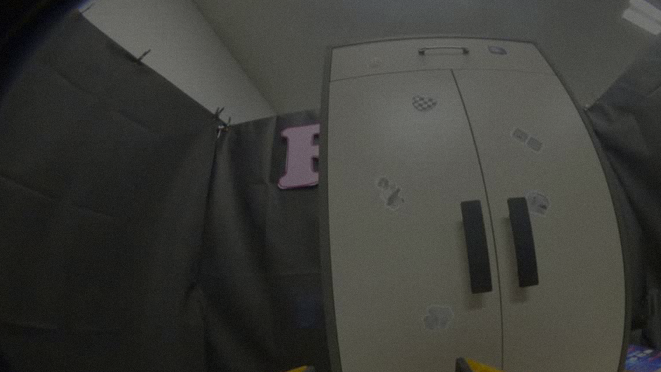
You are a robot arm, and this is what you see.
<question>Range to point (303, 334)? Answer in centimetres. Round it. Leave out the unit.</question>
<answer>88</answer>
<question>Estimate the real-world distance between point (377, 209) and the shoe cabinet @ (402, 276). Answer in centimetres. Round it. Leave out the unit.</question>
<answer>12</answer>
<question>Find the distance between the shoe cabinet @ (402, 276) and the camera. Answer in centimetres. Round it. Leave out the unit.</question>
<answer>38</answer>
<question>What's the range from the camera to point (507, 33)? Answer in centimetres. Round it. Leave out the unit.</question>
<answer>164</answer>
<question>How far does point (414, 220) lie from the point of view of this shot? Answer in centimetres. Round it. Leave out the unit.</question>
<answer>40</answer>
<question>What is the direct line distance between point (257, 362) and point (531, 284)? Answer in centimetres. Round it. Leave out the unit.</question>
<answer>102</answer>
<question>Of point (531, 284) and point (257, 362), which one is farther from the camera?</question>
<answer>point (257, 362)</answer>
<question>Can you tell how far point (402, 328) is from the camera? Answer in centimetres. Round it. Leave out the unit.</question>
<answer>35</answer>
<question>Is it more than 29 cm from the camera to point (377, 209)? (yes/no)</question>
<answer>Yes.</answer>
